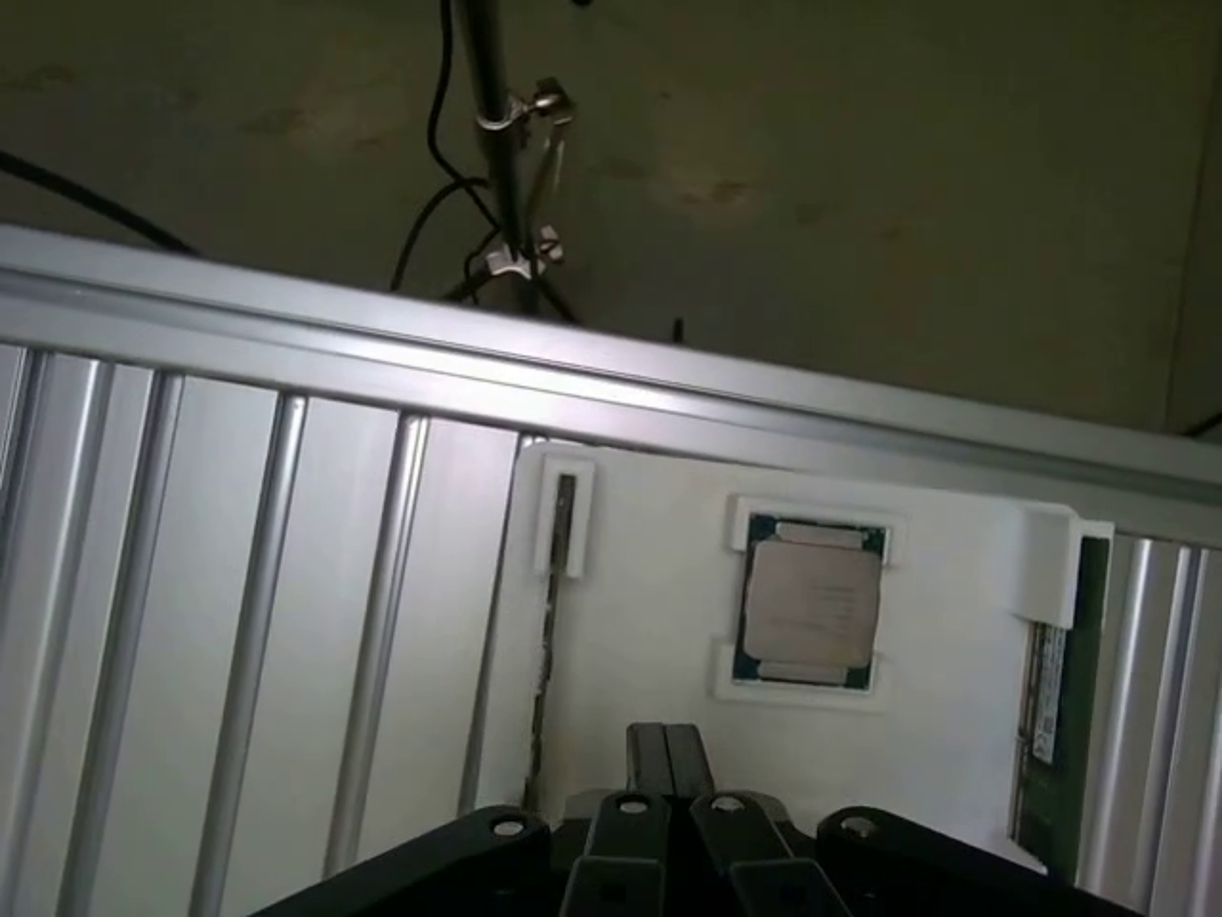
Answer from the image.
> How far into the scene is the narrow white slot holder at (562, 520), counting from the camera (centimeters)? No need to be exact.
22 centimeters, roughly.
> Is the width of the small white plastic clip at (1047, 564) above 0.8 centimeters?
yes
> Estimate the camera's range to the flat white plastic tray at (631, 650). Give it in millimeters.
The camera is 244 millimeters from the flat white plastic tray at (631, 650).
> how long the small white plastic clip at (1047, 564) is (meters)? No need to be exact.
Maybe 0.04 meters.
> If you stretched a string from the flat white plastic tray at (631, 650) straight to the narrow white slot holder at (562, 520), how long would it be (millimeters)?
My estimate is 53 millimeters.
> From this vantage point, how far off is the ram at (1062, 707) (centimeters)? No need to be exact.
Roughly 24 centimeters from the viewpoint.
